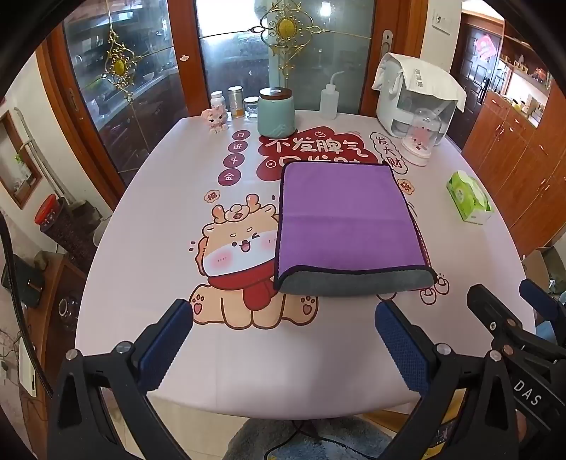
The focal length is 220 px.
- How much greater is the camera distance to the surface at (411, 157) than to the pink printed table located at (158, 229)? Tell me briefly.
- The surface at (411, 157) is farther by 11.7 centimetres.
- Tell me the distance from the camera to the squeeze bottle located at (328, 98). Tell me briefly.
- Looks like 60.7 centimetres.
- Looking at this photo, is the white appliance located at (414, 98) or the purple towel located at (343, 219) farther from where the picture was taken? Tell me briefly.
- The white appliance is further.
